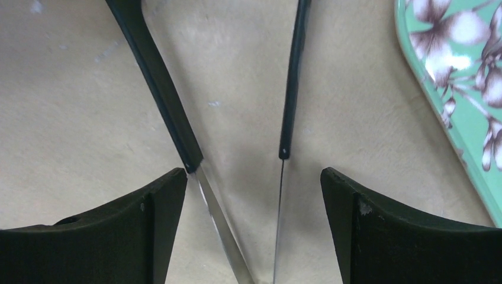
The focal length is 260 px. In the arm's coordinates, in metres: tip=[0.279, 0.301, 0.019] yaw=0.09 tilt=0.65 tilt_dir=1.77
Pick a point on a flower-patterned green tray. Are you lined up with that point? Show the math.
Flower-patterned green tray: at (449, 29)
Going straight down, the gripper lands at: (254, 169)
Offset right in the picture ≈ 0.096 m
Offset up in the picture ≈ 0.077 m
Picture right, in the arm's axes = (cos(yaw), sin(yaw)) = (cos(0.09), sin(0.09)) = (0.996, 0.090)
Picture up, in the arm's axes = (-sin(yaw), cos(yaw)) = (-0.090, 0.996)
Move = offset right · picture right + offset up · picture up = 0.096 · (0.996, 0.090) + 0.077 · (-0.090, 0.996) = (0.089, 0.085) m
New position = tip + move = (0.279, 0.301) + (0.089, 0.085) = (0.368, 0.386) m
Distance to move = √(0.089² + 0.085²) = 0.123 m
Lined up (within 0.02 m)? 0.123 ≥ 0.02, so no
